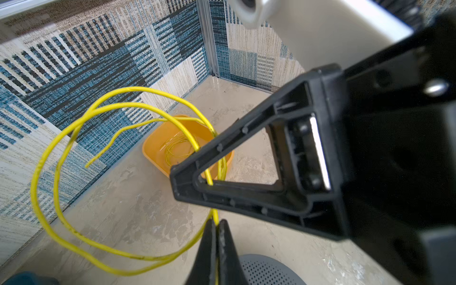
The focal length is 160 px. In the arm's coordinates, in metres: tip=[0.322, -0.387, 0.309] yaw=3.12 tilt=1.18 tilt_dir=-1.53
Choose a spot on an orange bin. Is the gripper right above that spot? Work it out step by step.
Orange bin: at (167, 134)
Where the gripper would land: (241, 268)
Error right in the image ≈ -0.199 m
Error up in the image ≈ 0.318 m
Image right, in the arm's axes = (cos(yaw), sin(yaw)) = (cos(3.12), sin(3.12)) = (-1.000, 0.022)
Image up, in the arm's axes = (-sin(yaw), cos(yaw)) = (-0.022, -1.000)
Move = error right × image right + error up × image up = -0.199 × (-1.000, 0.022) + 0.318 × (-0.022, -1.000) = (0.192, -0.322) m
Target = tip + move = (0.322, -0.387) + (0.192, -0.322) = (0.514, -0.709) m
Distance to move = √(0.192² + (-0.322)²) = 0.375 m
Lined up (within 0.02 m)? 0.375 ≥ 0.02, so no
